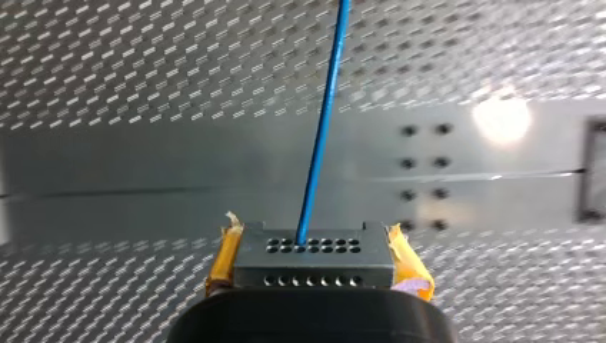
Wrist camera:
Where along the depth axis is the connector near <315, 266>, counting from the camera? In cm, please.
About 10.5 centimeters from the camera.
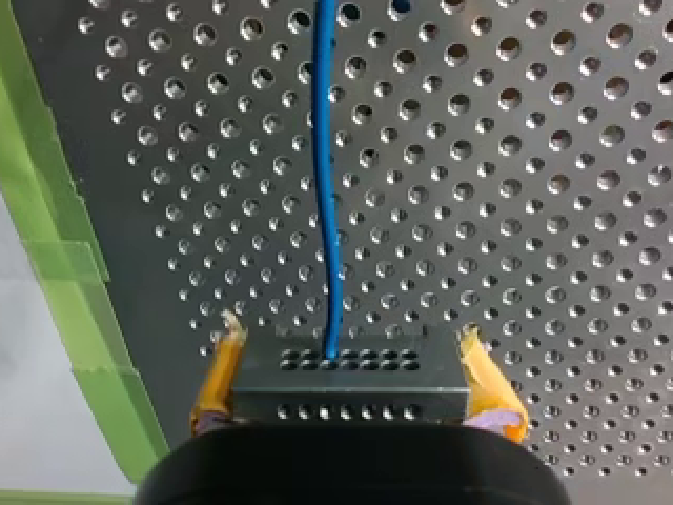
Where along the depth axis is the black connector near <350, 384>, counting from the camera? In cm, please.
About 11.0 centimeters from the camera.
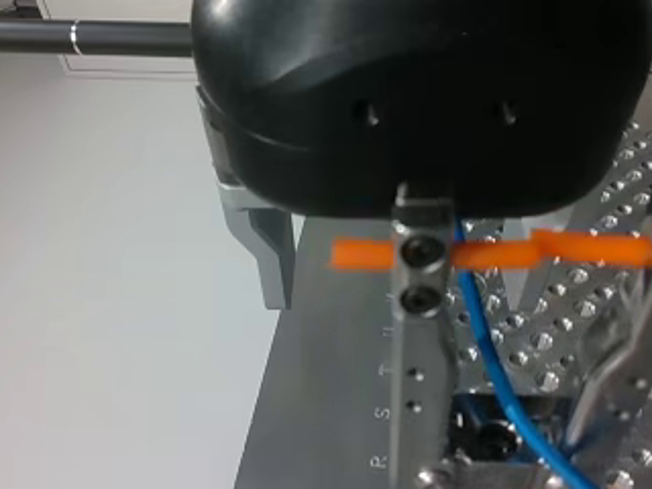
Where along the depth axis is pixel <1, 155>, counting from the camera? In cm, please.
About 162.2 centimeters from the camera.
